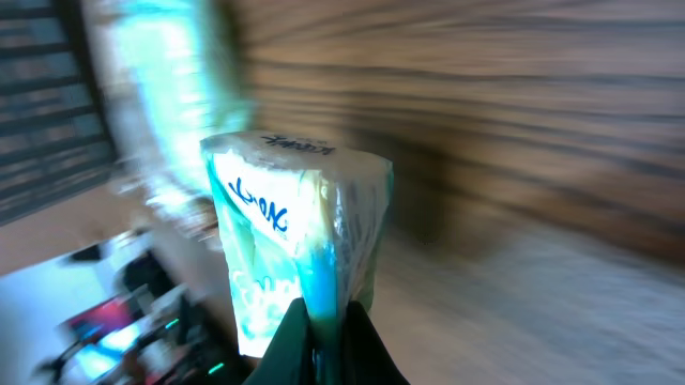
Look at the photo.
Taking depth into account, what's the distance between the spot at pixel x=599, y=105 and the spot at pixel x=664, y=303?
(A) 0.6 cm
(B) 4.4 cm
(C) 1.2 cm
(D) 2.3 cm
(B) 4.4 cm
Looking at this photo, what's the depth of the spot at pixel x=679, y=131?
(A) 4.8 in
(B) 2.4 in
(B) 2.4 in
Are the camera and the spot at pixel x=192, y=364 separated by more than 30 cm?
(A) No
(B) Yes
(B) Yes
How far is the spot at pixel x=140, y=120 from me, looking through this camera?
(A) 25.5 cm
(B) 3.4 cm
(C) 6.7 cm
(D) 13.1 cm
(A) 25.5 cm
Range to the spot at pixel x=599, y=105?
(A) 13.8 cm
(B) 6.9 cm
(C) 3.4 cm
(B) 6.9 cm
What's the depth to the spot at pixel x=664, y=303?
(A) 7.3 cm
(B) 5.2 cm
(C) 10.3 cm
(A) 7.3 cm
